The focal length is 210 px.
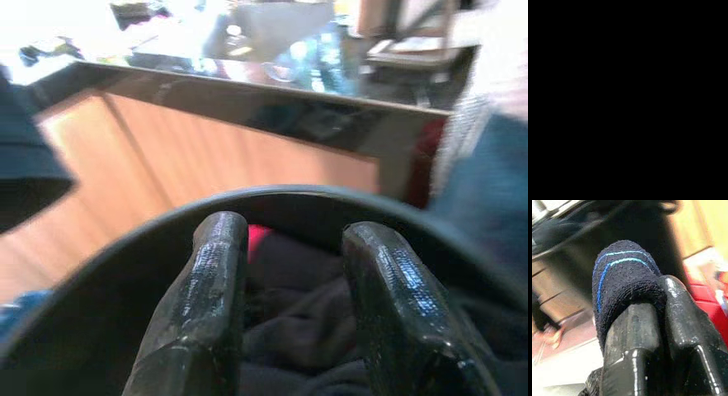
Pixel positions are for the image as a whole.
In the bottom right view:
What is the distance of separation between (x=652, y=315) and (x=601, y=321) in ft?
0.053

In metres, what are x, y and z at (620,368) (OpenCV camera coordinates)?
(-0.003, 0.021, 0.061)

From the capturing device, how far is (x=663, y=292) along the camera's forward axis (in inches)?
2.61

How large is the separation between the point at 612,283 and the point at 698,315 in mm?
29

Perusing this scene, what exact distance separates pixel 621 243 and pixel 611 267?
27 millimetres

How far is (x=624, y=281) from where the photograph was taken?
0.215 ft

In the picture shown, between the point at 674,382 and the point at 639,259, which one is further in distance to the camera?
the point at 639,259

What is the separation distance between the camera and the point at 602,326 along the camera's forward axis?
0.064 m

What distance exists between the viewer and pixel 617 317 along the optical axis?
0.063m

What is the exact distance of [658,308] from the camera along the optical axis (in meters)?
0.065

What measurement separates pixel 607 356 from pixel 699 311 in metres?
0.031

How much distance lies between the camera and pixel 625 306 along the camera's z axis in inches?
2.47

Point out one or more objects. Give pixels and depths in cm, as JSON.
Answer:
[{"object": "dark sock", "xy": [623, 283], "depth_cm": 6.5}]

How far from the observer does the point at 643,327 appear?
57 millimetres

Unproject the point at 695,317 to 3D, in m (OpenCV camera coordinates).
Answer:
(0.020, 0.006, 0.061)

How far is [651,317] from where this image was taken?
0.198ft

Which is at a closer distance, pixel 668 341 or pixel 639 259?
pixel 668 341
